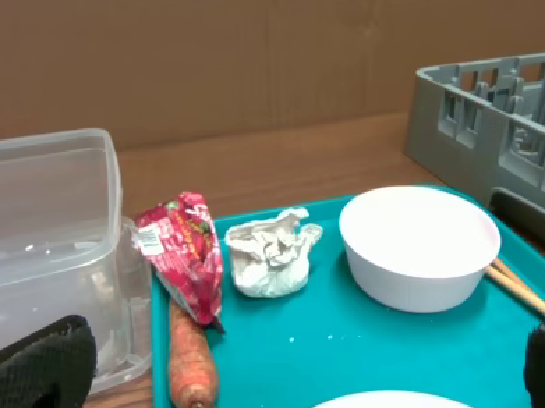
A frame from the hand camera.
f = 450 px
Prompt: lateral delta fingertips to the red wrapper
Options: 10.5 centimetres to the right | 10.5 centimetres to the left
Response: 10.5 centimetres to the left

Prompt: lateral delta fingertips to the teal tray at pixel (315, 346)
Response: 0.3 centimetres to the right

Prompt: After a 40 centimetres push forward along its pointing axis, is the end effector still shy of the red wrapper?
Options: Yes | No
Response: No

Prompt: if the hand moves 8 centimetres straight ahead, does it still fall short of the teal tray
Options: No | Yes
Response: Yes

